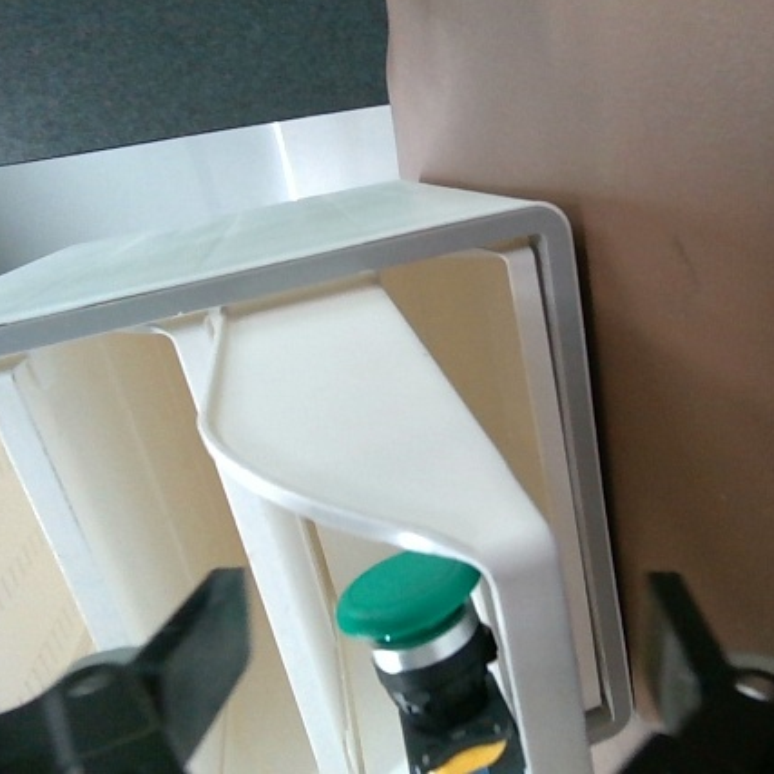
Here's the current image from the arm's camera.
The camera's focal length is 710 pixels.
The TCP must translate sideways to align with the green-capped button located at column 408, row 597, by 15 mm left.
The approach depth from the fingertips to the green-capped button located at column 408, row 597 is about 56 mm.
